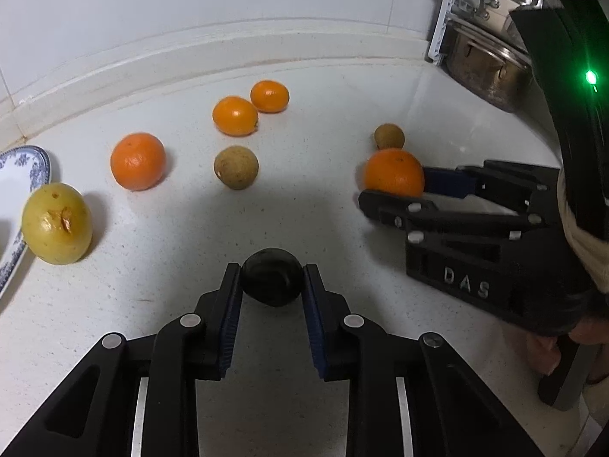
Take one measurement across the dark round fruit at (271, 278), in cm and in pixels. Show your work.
Actual size ~ 2.5 cm
Edge pixels: (260, 301), (285, 251)
Size in the image = sqrt((285 - 260)**2 + (301 - 251)**2) = 56 px
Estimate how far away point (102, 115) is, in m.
0.24
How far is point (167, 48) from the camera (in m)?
0.25
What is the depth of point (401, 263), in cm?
14.3
